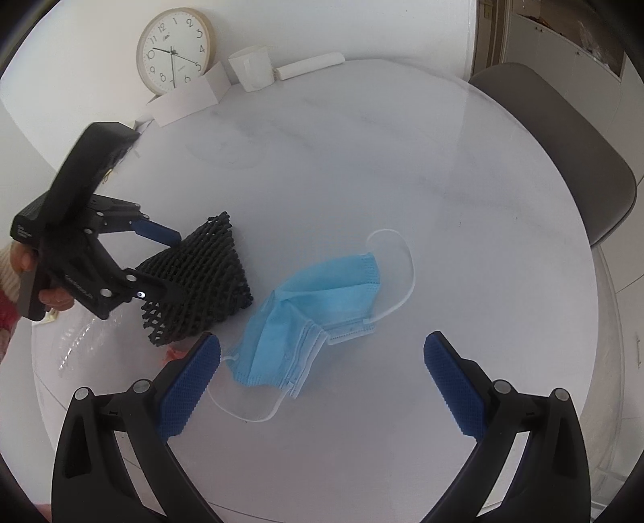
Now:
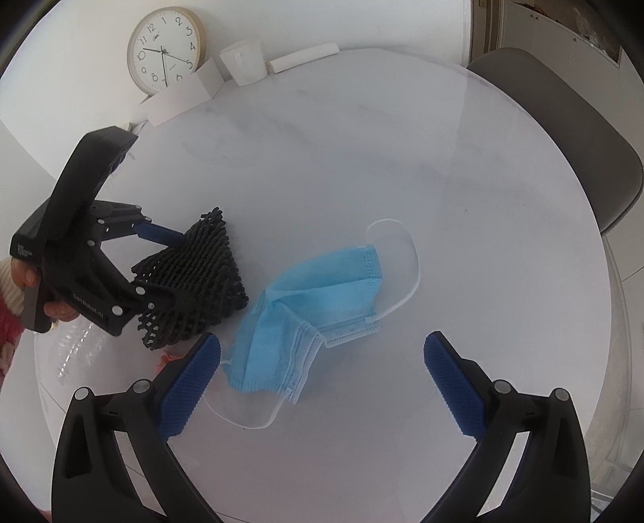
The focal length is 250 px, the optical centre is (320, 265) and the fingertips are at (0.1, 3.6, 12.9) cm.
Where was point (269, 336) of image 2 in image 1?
[276, 333]
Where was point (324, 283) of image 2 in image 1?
[329, 286]
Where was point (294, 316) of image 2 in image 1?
[301, 315]
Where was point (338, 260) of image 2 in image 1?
[342, 266]
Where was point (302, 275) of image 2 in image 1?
[309, 278]
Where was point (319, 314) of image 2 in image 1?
[323, 314]
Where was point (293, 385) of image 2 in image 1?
[295, 380]
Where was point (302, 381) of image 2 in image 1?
[304, 377]
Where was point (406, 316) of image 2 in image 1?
[401, 318]
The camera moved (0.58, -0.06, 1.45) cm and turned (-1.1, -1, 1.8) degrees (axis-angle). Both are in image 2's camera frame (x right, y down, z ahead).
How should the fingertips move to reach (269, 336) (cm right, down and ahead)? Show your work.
Match in image 1: (276, 333)
Lens distortion: small
With the camera's turn undone = (276, 333) rotated by (1.1, 1, -1.8) degrees = (283, 329)
Parallax in x = 283 − 269 = 14 px
Pixels from centre = 283 − 320 = -37 px
Depth = (focal length × move right − pixels from centre × move ahead) ÷ parallax = (250 × 0.58 − (-37) × 1.45) ÷ 14 = (145 − (-53.65)) ÷ 14 = 198.65 ÷ 14 = 14.2 cm
Right of the camera ≈ -3.1 cm
Down from the camera ≈ 4.2 cm
From the fingertips = (right, down, depth) − fingertips = (-3.1, 4.2, 14.2) − (0.1, 3.6, 12.9) = (-3.2, 0.6, 1.3) cm
Between the fingers? maybe
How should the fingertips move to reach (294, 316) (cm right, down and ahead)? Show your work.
Match in image 1: (301, 315)
Lens distortion: small
With the camera's turn undone = (301, 315) rotated by (1.1, 1, -1.8) degrees = (307, 310)
Parallax in x = 307 − 294 = 13 px
Pixels from centre = 307 − 320 = -13 px
Depth = (focal length × move right − pixels from centre × move ahead) ÷ parallax = (250 × 0.58 − (-13) × 1.45) ÷ 13 = (145 − (-18.85)) ÷ 13 = 163.85 ÷ 13 = 12.6 cm
Right of the camera = (x − centre x) × depth ÷ focal length = (294 − 320) × 12.6 ÷ 250 = -1.3 cm
Down from the camera = (y − centre y) × depth ÷ focal length = (316 − 265) × 12.6 ÷ 250 = 2.6 cm
From the fingertips = (right, down, depth) − fingertips = (-1.3, 2.6, 12.6) − (0.1, 3.6, 12.9) = (-1.4, -1.0, -0.3) cm
Between the fingers? maybe
